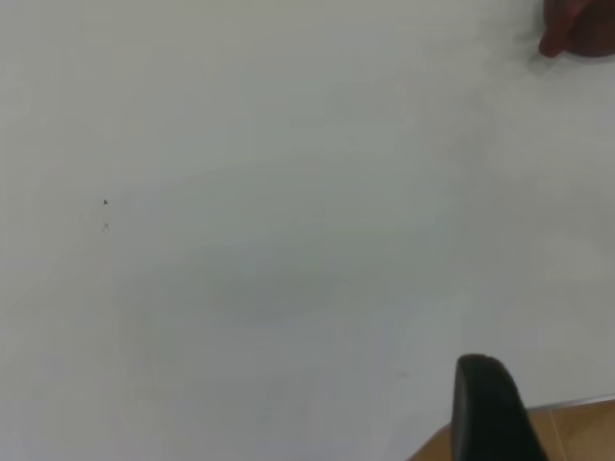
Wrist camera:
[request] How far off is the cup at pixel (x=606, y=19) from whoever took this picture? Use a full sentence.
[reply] Along the camera's viewing axis, the cup at pixel (x=606, y=19) is 54.9 cm out.
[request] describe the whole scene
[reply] A pale grey-white surface fills most of the view, with a couple of tiny dark specks on the left. A dark red, rounded object, probably a mug, is partly visible in the top right corner. At the bottom right, a black gripper finger sticks in over a brown area past the table's edge.
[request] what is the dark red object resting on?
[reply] It's on the pale grey-white tabletop.
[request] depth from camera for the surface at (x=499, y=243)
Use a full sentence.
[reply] The estimated depth of the surface at (x=499, y=243) from the camera is 51.8 cm.
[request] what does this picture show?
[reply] A mostly empty pale tabletop seen from above, with a dark red object that looks like a cup cut off at the top right and a black gripper part at the bottom.
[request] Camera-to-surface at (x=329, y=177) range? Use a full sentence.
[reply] The image puts the surface at (x=329, y=177) at a depth of 54.7 cm.
